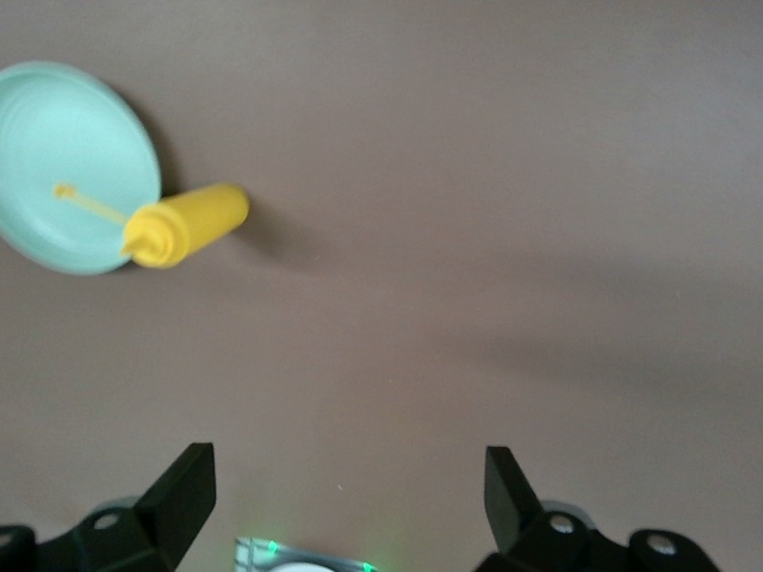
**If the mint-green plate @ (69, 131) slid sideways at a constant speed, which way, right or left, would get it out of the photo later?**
Right.

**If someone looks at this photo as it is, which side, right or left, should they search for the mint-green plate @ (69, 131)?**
Left.

